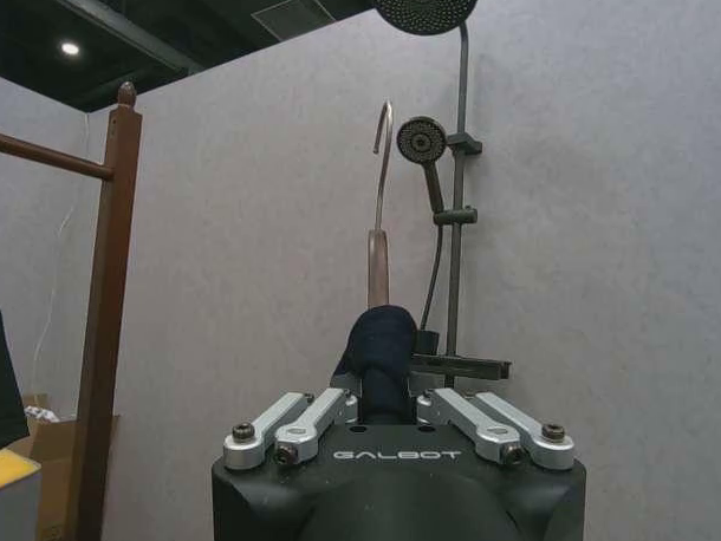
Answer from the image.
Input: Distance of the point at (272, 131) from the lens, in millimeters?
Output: 1632mm
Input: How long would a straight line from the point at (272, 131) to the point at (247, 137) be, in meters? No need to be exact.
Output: 0.12m
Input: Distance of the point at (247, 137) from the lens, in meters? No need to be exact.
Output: 1.70m
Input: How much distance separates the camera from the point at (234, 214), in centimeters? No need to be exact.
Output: 167cm
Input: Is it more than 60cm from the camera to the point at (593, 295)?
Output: yes
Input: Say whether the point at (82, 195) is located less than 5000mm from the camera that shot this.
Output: yes
